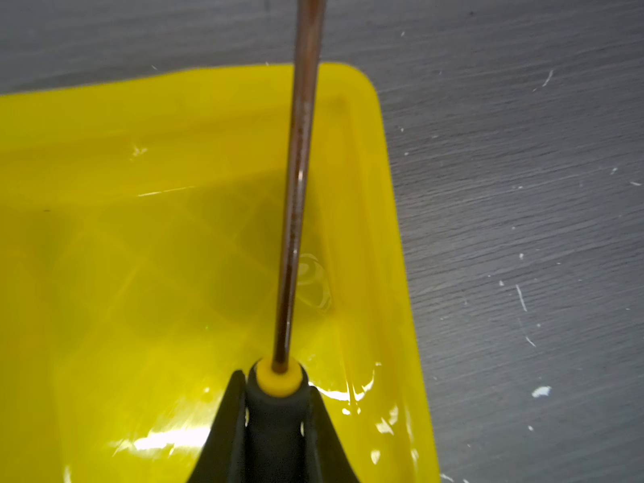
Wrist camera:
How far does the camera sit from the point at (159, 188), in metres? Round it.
I'd say 0.13 m.
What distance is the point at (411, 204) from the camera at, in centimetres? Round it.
I'd say 17 cm.
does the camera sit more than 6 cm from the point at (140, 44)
yes
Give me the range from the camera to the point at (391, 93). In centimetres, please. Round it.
Depth: 17 cm.
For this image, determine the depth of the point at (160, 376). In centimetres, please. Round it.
I'd estimate 14 cm.
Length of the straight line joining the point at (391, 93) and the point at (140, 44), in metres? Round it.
It comes to 0.14 m.
